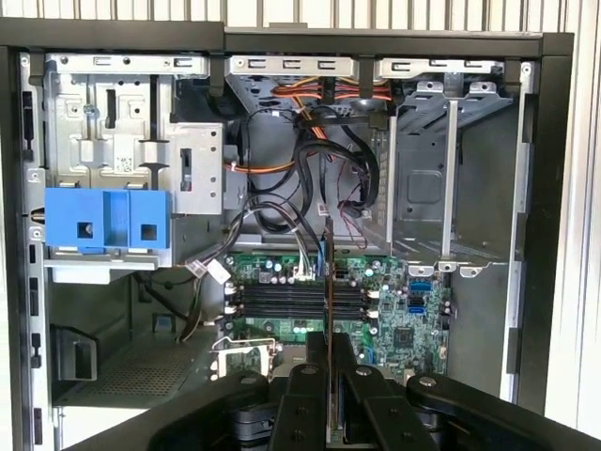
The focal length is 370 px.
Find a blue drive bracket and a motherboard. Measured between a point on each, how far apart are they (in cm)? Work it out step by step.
Blue drive bracket: pixel (92, 221), depth ≈ 24.2 cm
Motherboard: pixel (395, 315), depth ≈ 39.9 cm
Offset in the image plane ≈ 25.8 cm
Depth offset = 39.9 - 24.2 = 15.7 cm
Straight-line distance = sqrt(offset in the image plane^2 + depth offset^2) = sqrt(25.8^2 + 15.7^2) = 30.2 cm
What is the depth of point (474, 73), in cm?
23.2
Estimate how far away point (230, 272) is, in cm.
39.8
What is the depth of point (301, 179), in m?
0.337
